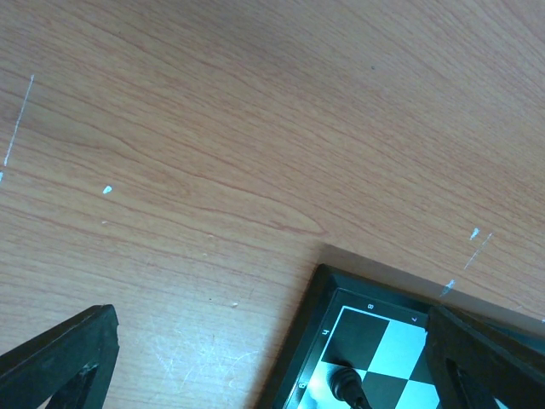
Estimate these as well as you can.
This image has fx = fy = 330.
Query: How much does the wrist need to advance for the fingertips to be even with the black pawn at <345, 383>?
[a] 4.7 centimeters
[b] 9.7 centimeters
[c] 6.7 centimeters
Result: [a] 4.7 centimeters
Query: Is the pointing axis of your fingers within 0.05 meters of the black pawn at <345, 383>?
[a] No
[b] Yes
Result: [a] No
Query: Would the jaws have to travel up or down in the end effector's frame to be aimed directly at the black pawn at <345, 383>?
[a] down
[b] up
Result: [a] down
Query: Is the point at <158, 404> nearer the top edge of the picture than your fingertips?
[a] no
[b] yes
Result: [a] no
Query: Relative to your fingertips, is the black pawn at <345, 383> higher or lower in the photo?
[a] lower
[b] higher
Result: [a] lower
